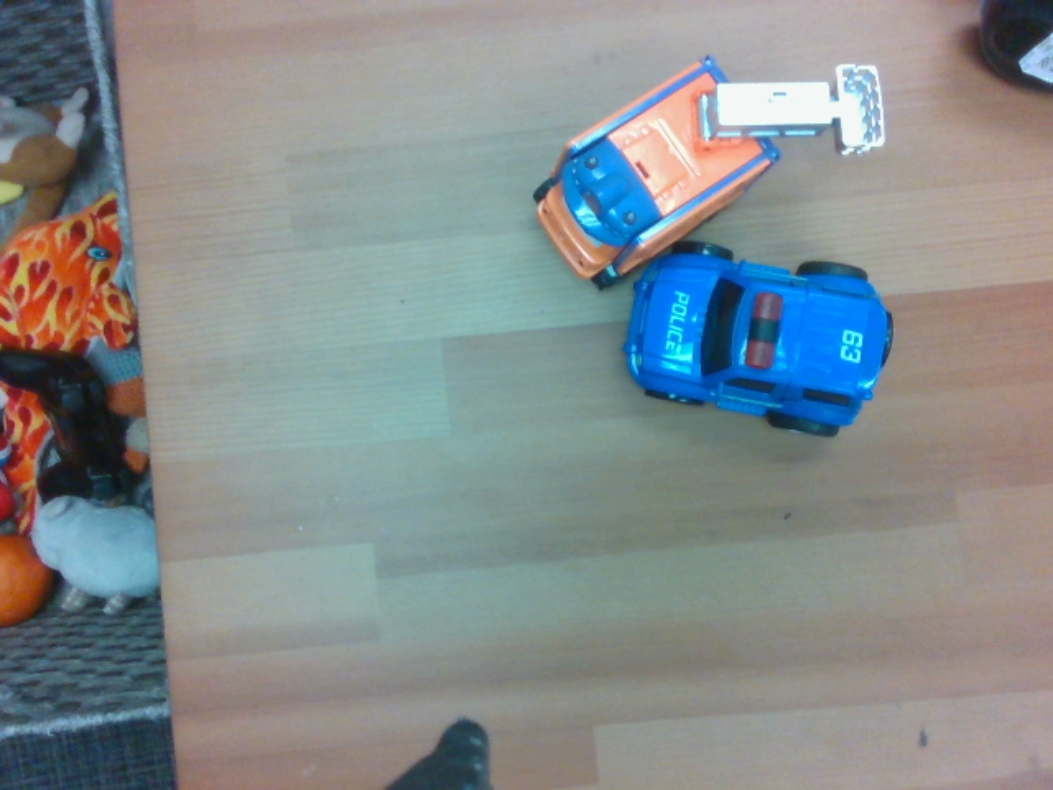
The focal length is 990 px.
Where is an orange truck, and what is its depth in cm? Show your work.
Location: (675, 157)
Endpoints: (545, 230), (859, 66)
Apparent span = sqrt((859 - 545)**2 + (230 - 66)**2) = 354 px
Physical span ~ 12.7 cm
Depth = focal length * physical span / apparent span = 990 * 12.7 / 354 = 35.5 cm
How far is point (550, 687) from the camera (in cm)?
40.6
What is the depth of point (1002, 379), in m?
0.413
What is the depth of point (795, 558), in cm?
40.8
